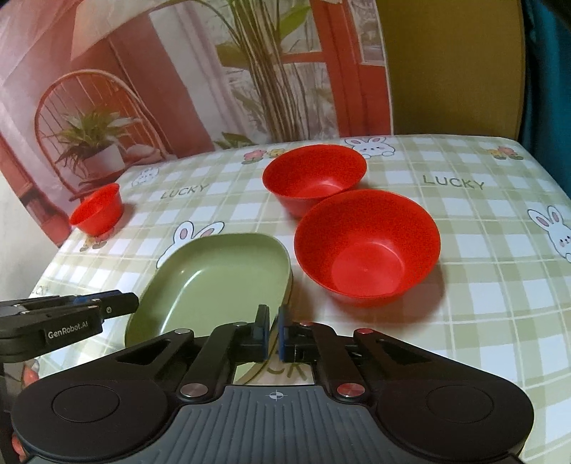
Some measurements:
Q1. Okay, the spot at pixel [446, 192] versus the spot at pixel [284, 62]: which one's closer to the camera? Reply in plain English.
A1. the spot at pixel [446, 192]

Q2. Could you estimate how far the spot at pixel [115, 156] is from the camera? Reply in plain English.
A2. Somewhere near 614 millimeters.

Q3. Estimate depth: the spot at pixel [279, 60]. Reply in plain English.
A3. The depth is 397 millimeters.

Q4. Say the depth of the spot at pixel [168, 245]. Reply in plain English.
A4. 342 millimeters.

